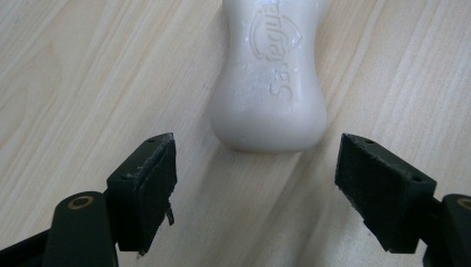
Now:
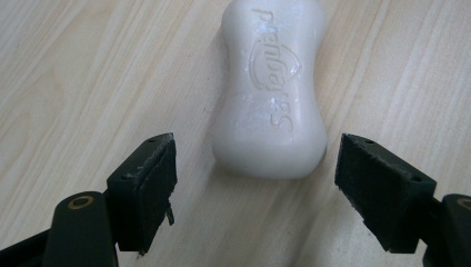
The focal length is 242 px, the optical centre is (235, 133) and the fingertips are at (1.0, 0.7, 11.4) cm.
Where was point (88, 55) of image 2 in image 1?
[88, 30]
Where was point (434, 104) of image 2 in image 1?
[436, 82]
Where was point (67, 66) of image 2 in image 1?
[66, 41]
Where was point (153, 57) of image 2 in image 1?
[154, 33]
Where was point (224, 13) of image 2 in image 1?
out of view
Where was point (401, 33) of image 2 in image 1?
[404, 13]
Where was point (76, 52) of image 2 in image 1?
[75, 28]
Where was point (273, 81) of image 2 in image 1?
[274, 51]
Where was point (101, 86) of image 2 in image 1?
[100, 61]
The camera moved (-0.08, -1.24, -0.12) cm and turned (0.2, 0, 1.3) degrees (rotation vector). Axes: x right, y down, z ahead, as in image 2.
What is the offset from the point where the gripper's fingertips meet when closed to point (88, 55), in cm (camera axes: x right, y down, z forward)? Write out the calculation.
Match in image 1: (88, 30)
Lens distortion: small
With the camera's turn undone = (88, 30) rotated by (-0.2, 0, -1.3) degrees = (86, 34)
Disparity in y = 34 − 55 = -21 px
Pixels from centre = 34 − 133 = -99 px
Depth = (focal length × move down − pixels from centre × move ahead) / disparity = (242 × (-1.24) − (-99) × (-0.12)) / (-21) = (-300.08 − 11.88) / (-21) = -311.96 / (-21) = 14.9 cm
Right of the camera ≈ -9.2 cm
Down from the camera ≈ -4.9 cm
Offset = (right, down, depth) − fingertips = (-9.2, -4.9, 14.9) − (1.0, 0.7, 11.4) = (-10.2, -5.6, 3.5) cm
Between the fingers? no
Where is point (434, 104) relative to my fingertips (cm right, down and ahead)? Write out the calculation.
Match in image 1: (436, 82)
Lens distortion: small
With the camera's turn undone = (436, 82) rotated by (-0.2, 0, -1.3) degrees = (435, 78)
Disparity in y = 78 − 104 = -26 px
Pixels from centre = 78 − 133 = -55 px
Depth = (focal length × move down − pixels from centre × move ahead) / disparity = (242 × (-1.24) − (-55) × (-0.12)) / (-26) = (-300.08 − 6.6) / (-26) = -306.68 / (-26) = 11.8 cm
Right of the camera = (x − centre x) × depth / focal length = (434 − 235) × 11.8 / 242 = 9.7 cm
Down from the camera = (y − centre y) × depth / focal length = (104 − 133) × 11.8 / 242 = -1.4 cm
Offset = (right, down, depth) − fingertips = (9.7, -1.4, 11.8) − (1.0, 0.7, 11.4) = (8.7, -2.1, 0.4) cm
Between the fingers? no
